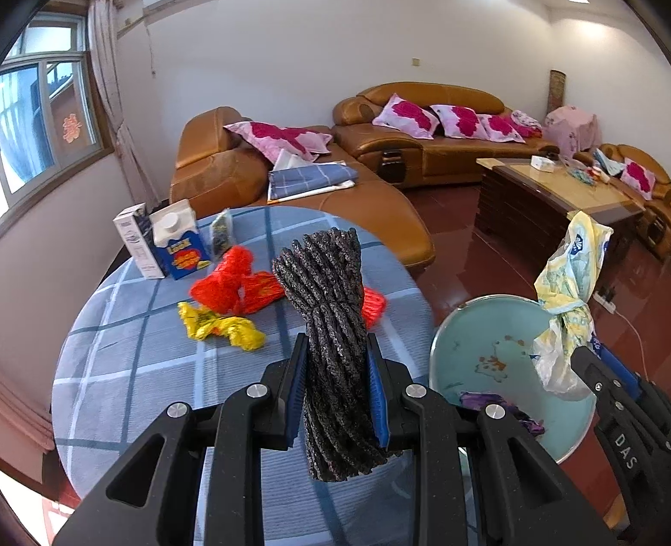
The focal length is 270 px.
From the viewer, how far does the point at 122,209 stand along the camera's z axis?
167.6 cm

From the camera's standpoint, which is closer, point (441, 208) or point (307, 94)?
point (441, 208)

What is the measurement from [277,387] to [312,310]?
0.151 ft

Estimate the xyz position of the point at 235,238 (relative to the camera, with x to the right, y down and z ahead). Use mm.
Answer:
(-175, -60, 438)

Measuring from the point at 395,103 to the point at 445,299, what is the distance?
67.82 inches

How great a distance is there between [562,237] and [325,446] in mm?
1266

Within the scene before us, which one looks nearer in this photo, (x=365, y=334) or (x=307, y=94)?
(x=365, y=334)

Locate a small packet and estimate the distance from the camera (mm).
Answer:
[223,233], 429 mm

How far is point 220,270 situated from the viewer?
0.937 feet

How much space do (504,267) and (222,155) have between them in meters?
1.500

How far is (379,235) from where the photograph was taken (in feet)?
2.823

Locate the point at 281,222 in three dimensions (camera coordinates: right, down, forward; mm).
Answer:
(-95, -88, 453)

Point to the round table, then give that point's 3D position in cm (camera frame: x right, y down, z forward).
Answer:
(133, 380), at (-24.7, 13.0, 23.4)

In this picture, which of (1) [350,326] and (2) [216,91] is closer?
(1) [350,326]

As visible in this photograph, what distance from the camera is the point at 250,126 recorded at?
1.209 meters

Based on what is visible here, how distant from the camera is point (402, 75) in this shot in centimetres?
207.9

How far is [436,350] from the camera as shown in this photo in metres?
0.245

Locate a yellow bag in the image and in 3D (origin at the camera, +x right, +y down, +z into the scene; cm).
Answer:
(223, 326), at (-11.7, 5.6, 25.7)

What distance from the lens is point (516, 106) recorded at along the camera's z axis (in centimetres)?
242.2

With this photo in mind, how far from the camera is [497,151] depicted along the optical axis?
1724mm
